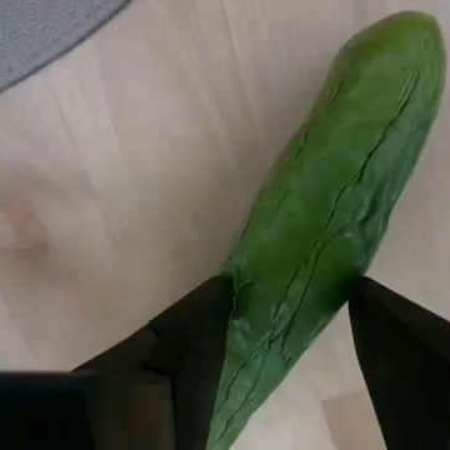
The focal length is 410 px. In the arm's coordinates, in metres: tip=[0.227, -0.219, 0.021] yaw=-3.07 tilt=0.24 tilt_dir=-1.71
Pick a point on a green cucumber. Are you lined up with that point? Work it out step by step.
Green cucumber: at (330, 213)
Spot straight below the gripper: (289, 299)
Offset right in the image ~ 0.008 m
Offset up in the image ~ 0.025 m
Image right, in the arm's axes = (cos(yaw), sin(yaw)) = (cos(-3.07), sin(-3.07)) = (-0.997, -0.072)
Image up, in the arm's axes = (-sin(yaw), cos(yaw)) = (0.072, -0.997)
Move = offset right * image right + offset up * image up = 0.008 * (-0.997, -0.072) + 0.025 * (0.072, -0.997) = (-0.006, -0.026) m
New position = tip + move = (0.227, -0.219) + (-0.006, -0.026) = (0.221, -0.245) m
Length of the move = sqrt((-0.006)**2 + (-0.026)**2) = 0.027 m
Lined up (within 0.02 m)? 0.027 >= 0.02, so no
